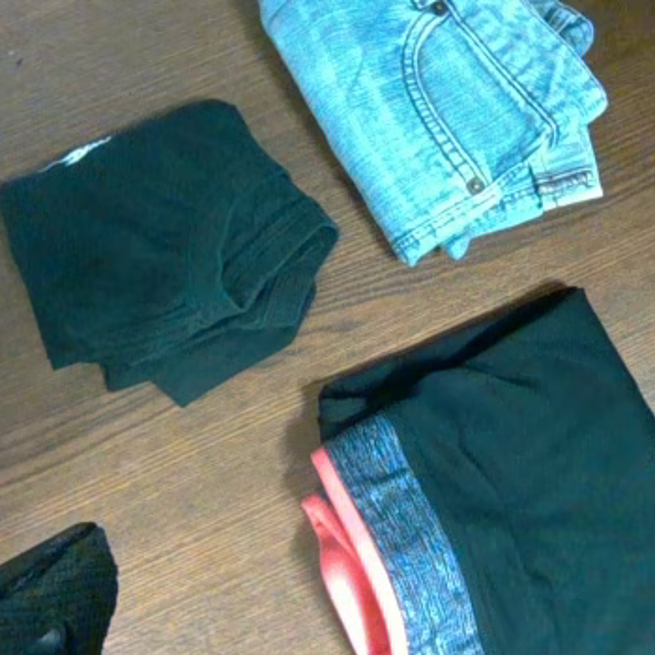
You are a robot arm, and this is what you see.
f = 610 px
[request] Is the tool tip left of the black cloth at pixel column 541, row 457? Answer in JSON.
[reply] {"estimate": true}
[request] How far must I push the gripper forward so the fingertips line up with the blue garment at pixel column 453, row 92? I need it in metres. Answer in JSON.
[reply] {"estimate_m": 0.305}
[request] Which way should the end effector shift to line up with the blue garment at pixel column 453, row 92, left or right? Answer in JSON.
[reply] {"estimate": "right"}
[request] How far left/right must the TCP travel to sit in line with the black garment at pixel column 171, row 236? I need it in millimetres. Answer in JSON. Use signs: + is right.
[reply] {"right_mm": -129}
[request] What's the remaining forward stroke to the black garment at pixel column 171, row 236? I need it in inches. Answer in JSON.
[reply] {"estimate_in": 10.1}
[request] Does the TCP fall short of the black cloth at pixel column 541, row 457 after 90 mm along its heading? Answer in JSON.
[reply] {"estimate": true}
